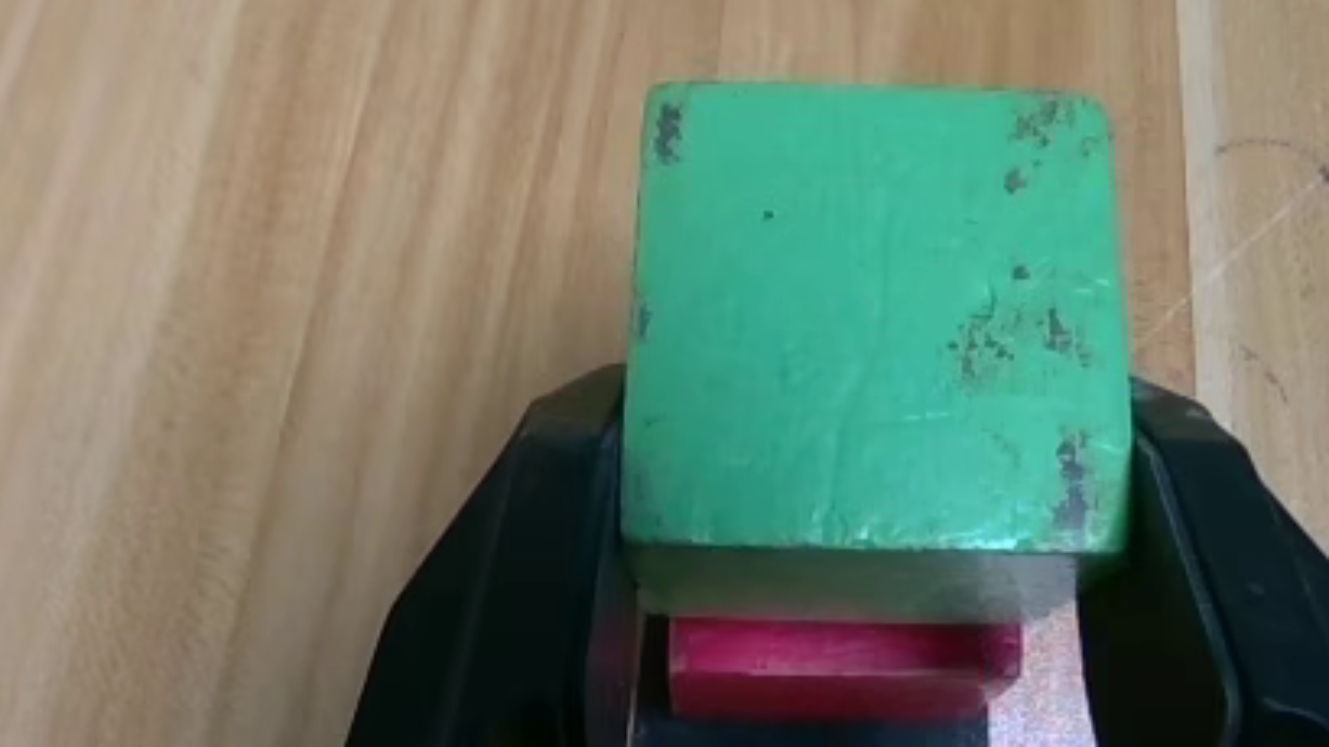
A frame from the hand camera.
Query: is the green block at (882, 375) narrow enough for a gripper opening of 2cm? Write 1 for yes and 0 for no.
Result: 0
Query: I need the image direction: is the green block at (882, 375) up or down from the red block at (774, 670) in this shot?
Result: up
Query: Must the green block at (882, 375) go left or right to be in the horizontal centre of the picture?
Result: left
